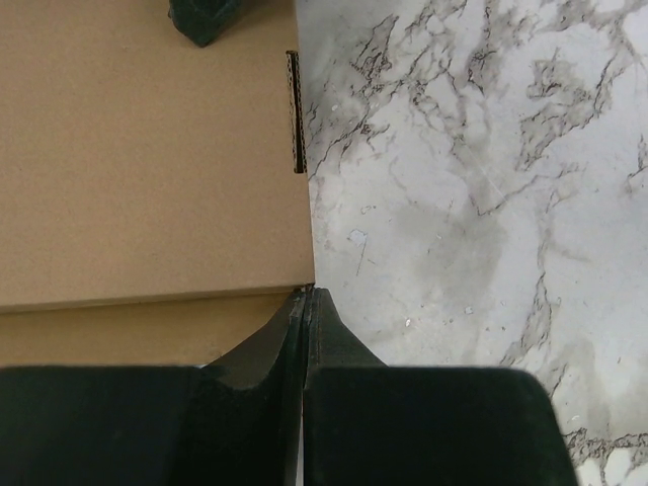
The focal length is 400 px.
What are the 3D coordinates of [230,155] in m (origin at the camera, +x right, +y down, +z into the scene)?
(-0.035, -0.033, 0.142)

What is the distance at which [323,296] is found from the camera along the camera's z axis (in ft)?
0.438

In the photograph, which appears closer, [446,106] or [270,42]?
[270,42]

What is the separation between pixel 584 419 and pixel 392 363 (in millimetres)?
89

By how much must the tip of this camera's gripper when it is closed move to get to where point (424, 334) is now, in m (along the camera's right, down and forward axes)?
(0.049, 0.019, 0.022)

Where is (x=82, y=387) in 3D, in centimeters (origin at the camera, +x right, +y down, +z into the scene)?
(-2.0, 1.2, 3.3)

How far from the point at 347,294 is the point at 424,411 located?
5.50 inches

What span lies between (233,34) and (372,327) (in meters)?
0.129

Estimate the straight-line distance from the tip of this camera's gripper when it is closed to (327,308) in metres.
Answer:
0.031

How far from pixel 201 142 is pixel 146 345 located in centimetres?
8.0

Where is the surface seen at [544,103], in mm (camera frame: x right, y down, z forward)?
(111, -74, 201)

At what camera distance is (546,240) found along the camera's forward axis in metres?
0.186

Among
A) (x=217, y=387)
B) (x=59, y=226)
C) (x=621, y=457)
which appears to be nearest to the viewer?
(x=217, y=387)

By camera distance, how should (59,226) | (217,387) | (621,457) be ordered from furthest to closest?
(621,457)
(59,226)
(217,387)

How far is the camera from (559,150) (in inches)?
7.73

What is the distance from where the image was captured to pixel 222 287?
136mm

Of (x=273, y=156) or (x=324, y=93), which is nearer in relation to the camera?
(x=273, y=156)

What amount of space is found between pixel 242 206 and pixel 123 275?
0.047 m

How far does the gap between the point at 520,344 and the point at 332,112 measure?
13.6cm

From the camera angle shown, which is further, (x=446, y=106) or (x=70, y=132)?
(x=446, y=106)

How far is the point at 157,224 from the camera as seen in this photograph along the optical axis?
0.136 meters

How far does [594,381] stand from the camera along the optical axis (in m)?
0.175

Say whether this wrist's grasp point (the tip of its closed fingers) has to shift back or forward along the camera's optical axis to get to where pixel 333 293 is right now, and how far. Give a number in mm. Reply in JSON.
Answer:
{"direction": "forward", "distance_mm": 21}

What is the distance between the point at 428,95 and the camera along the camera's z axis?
0.638 ft

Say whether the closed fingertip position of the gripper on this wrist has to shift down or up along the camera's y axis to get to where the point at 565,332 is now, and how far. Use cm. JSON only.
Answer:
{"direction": "down", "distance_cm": 2.0}

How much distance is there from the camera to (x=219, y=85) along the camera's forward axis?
146 millimetres

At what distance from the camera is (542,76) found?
20.4cm
